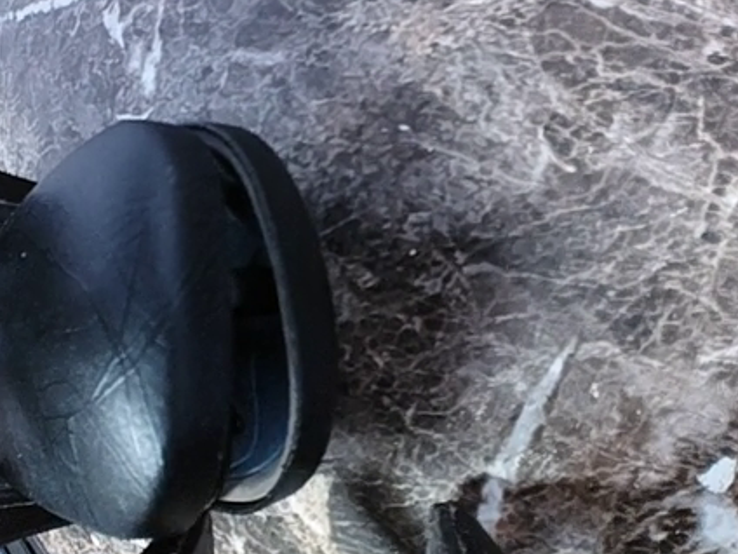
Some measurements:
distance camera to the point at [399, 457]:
4 inches
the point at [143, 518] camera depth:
3 inches
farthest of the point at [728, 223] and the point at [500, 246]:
the point at [500, 246]
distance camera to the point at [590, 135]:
3 inches
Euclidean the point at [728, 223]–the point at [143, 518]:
3 inches
